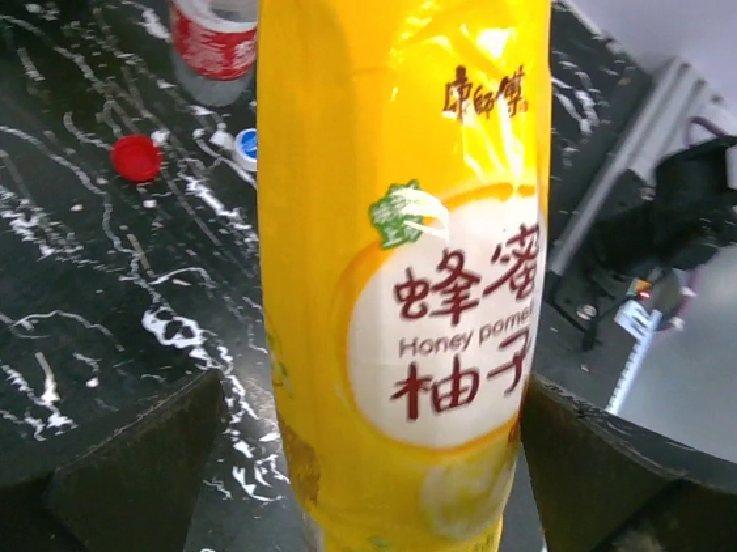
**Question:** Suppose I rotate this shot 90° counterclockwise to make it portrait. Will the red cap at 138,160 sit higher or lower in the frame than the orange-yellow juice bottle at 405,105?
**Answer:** Lower.

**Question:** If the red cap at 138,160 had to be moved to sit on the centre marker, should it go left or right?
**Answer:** Right.

